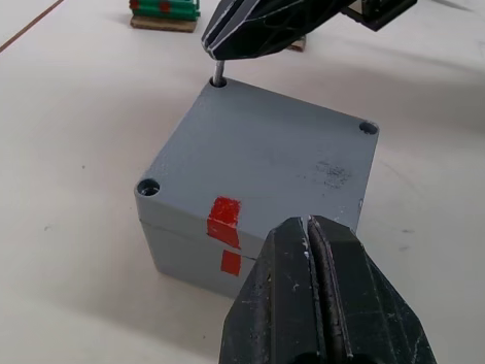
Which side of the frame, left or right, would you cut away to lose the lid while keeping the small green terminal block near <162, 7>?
Right
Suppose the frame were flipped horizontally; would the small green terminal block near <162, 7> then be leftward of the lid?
No
